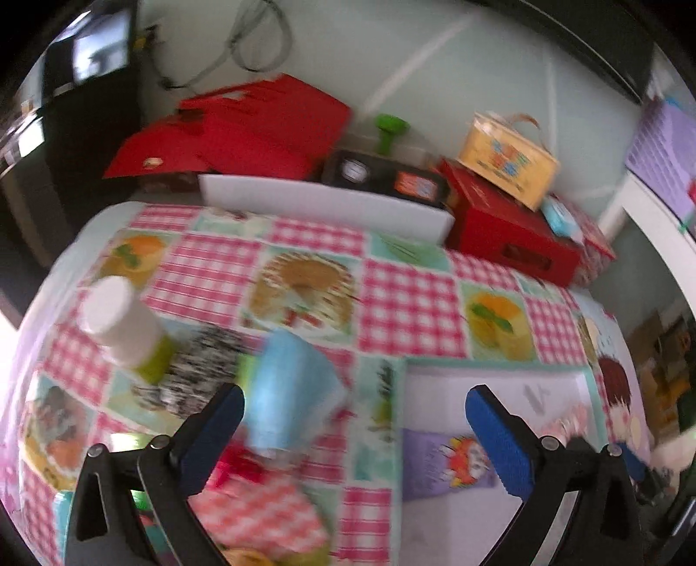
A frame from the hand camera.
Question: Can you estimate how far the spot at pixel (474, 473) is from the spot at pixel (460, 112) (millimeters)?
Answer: 684

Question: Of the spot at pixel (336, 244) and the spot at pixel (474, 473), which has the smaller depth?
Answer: spot at pixel (474, 473)

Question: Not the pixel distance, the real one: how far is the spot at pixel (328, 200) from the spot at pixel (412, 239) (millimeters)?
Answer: 143

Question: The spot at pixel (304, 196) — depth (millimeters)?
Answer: 371

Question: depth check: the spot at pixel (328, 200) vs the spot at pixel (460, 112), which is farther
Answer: spot at pixel (460, 112)

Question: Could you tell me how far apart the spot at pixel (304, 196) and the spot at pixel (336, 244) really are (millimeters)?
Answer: 107

